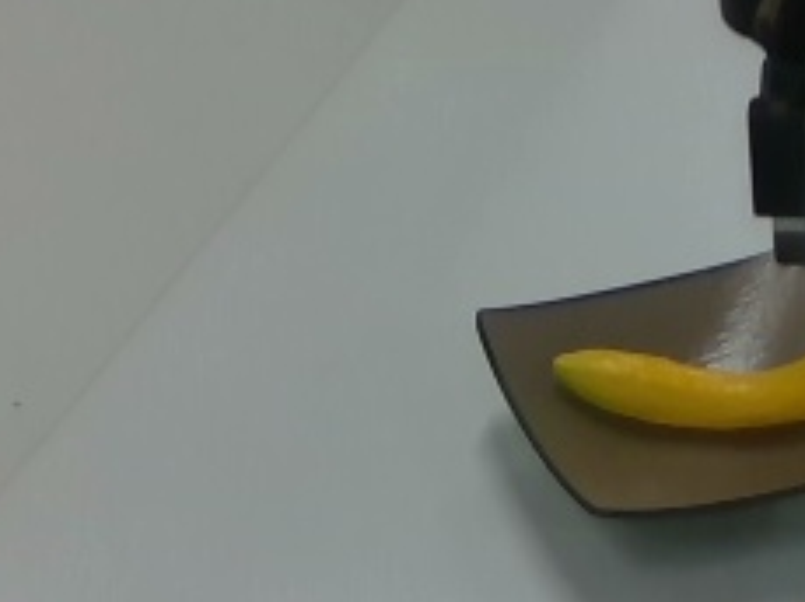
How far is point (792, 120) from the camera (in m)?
0.959
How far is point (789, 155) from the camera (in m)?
0.969
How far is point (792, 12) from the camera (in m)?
0.957
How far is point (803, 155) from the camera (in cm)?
96.7
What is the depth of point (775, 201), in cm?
98.8
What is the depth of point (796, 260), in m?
1.028
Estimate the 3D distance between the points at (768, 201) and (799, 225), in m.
0.031
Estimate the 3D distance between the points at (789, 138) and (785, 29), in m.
0.049
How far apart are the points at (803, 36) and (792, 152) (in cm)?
5.2
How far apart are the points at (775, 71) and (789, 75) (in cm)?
0.7
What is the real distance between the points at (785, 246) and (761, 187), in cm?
5.0
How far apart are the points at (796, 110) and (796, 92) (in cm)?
1.8
